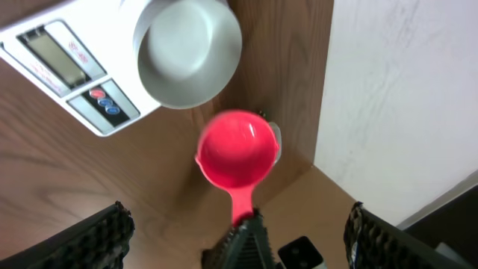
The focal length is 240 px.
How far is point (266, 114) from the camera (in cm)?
56.1
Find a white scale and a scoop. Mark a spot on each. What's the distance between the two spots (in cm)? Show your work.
White scale: pixel (70, 47), depth ~ 23.1 cm
Scoop: pixel (237, 148), depth ~ 21.0 cm
Gap across the image ~ 18.7 cm
Depth gap = 23.1 - 21.0 = 2.1 cm
Total distance = sqrt(gap across the image**2 + depth gap**2) = sqrt(18.7**2 + 2.1**2) = 18.8 cm
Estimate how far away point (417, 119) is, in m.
0.475
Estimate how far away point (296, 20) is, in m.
0.427
